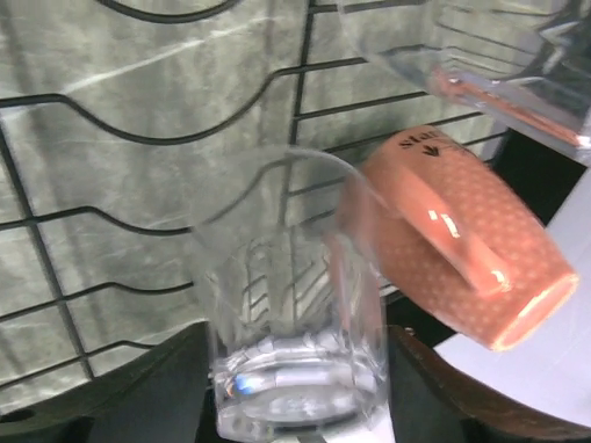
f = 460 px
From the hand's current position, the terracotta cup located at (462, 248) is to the right.
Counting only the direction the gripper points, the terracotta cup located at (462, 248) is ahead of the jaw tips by 28mm.
